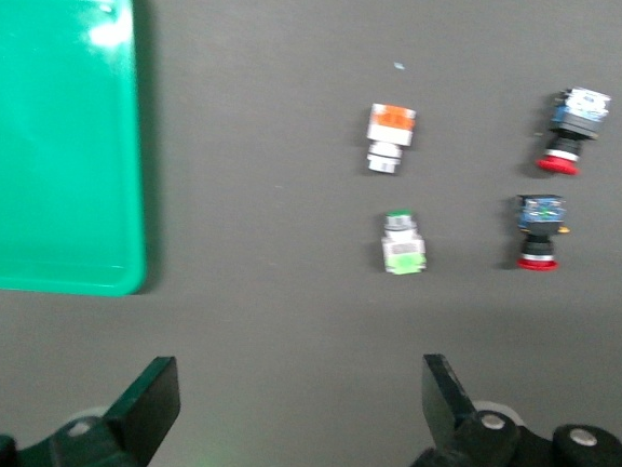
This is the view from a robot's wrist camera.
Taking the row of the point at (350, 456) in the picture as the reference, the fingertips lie above it.
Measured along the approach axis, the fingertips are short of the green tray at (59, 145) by 29 cm.
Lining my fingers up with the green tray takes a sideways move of 28 cm to the left.
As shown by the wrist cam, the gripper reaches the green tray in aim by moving up.
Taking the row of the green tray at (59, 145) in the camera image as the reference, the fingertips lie below it.
